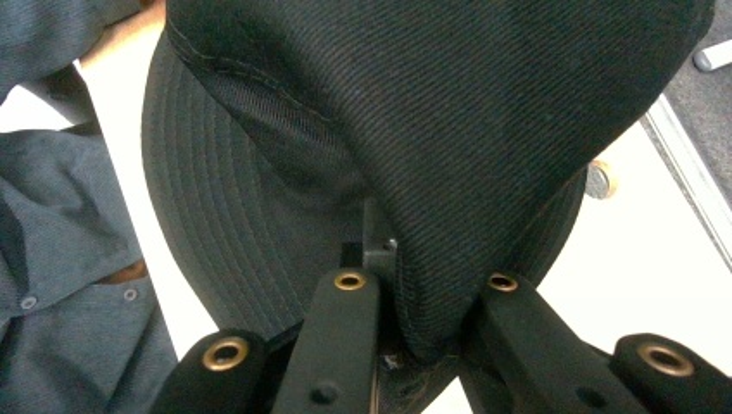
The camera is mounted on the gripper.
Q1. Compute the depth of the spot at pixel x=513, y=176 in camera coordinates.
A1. approx. 6.8 centimeters

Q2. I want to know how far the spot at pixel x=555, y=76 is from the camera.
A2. approx. 6.7 centimeters

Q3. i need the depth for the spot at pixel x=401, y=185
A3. approx. 6.8 centimeters

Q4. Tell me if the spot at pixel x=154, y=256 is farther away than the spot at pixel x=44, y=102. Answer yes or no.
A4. no

